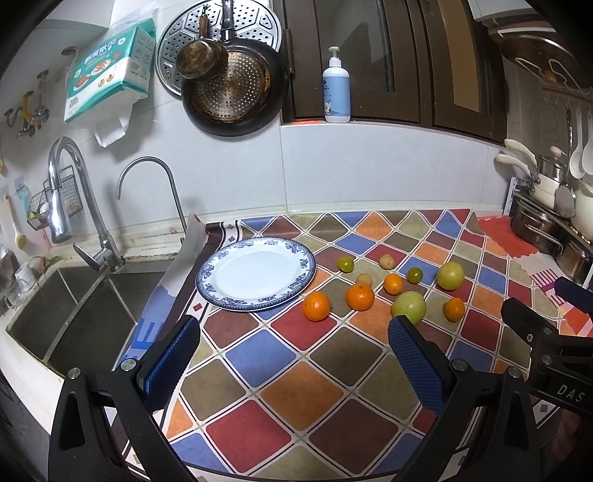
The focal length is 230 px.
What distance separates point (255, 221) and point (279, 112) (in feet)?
0.820

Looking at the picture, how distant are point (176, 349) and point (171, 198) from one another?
1.733 feet

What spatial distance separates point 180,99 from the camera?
14.71 inches

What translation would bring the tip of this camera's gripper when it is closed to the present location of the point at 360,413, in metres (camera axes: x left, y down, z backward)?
(-0.069, 0.133, -0.055)

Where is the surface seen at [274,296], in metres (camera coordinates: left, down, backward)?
(0.030, 0.067, -0.340)

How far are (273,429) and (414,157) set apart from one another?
1.907 ft

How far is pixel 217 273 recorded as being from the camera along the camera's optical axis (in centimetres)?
40.8

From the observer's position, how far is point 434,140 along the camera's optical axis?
0.430m

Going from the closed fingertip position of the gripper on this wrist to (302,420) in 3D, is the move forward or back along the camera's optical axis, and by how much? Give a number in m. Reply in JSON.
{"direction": "forward", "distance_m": 0.056}

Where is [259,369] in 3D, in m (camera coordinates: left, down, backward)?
(0.041, 0.140, -0.245)

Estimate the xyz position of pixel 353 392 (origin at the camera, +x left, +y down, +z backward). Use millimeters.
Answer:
(-65, 153, -209)

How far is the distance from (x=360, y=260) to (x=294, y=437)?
32.6cm

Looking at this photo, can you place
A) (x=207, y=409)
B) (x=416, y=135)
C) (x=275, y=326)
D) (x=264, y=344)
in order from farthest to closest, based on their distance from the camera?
(x=416, y=135) > (x=275, y=326) > (x=264, y=344) > (x=207, y=409)

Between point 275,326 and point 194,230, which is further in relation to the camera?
point 194,230

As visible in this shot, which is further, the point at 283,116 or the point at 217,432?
the point at 283,116

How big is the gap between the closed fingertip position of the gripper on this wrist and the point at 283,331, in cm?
17.8

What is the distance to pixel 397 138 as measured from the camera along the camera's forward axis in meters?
0.436

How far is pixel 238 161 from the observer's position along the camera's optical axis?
46.6 cm

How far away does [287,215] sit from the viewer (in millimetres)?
511

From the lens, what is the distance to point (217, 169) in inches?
18.58

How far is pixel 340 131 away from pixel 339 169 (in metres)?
0.088

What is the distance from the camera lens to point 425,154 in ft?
1.481

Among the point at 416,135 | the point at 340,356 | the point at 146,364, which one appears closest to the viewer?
the point at 146,364

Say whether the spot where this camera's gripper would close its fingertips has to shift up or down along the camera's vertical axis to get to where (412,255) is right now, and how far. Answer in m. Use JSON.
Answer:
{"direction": "up", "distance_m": 0.028}

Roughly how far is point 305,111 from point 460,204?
49.0 centimetres

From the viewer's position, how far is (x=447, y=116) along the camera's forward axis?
0.443 metres

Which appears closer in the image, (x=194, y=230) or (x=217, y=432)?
(x=217, y=432)
